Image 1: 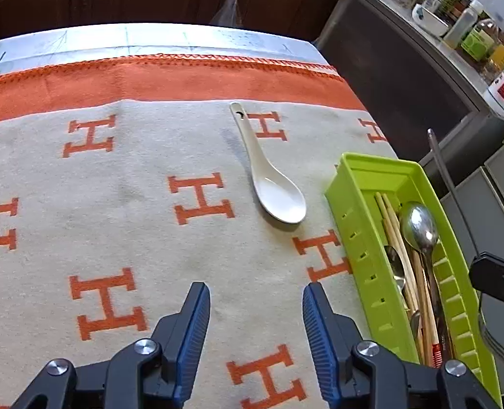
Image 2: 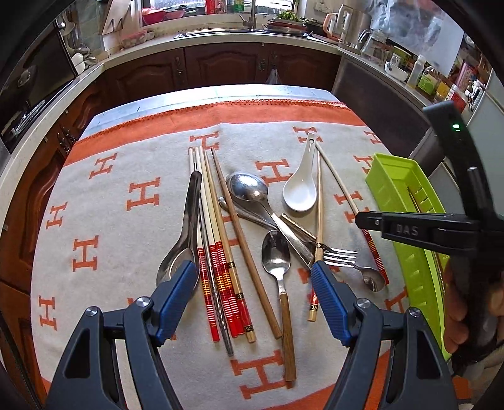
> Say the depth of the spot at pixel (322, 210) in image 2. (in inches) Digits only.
8.3
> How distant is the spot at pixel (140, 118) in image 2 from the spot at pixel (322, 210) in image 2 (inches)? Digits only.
14.4
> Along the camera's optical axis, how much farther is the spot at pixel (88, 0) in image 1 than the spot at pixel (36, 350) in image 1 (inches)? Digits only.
16.3
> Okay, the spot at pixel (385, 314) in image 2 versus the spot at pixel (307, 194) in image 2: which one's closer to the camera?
spot at pixel (385, 314) in image 2
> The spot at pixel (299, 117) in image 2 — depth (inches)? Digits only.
13.0
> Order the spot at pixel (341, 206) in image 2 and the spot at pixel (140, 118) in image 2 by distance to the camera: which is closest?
spot at pixel (341, 206) in image 2
